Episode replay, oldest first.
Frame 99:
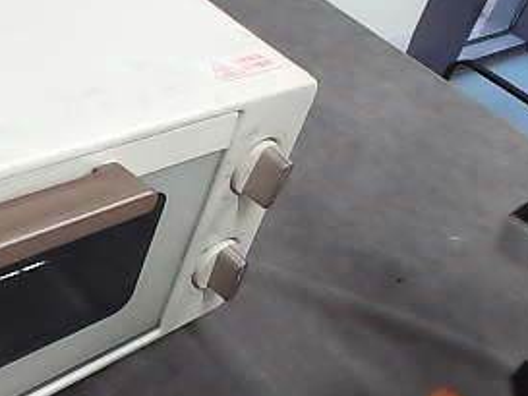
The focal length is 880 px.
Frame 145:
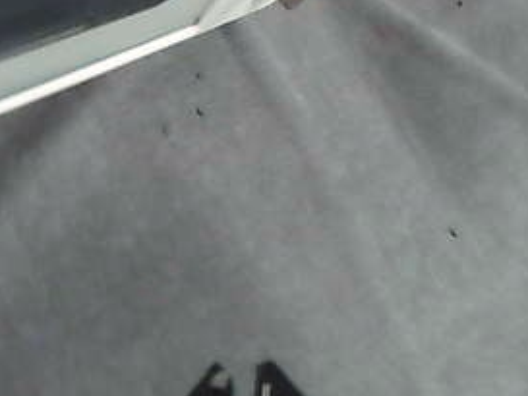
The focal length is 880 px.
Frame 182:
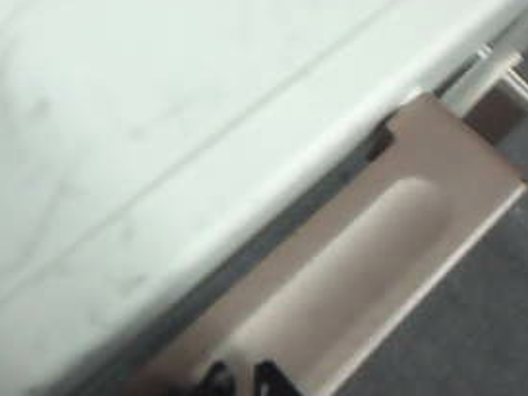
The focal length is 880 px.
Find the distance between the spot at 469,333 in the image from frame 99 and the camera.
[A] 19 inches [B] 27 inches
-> B
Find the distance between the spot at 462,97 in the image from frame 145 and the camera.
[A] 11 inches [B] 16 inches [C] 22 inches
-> C
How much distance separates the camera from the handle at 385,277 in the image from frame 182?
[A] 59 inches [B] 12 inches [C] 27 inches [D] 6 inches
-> D
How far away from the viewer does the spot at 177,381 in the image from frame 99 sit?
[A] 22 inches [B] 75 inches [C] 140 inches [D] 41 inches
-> A
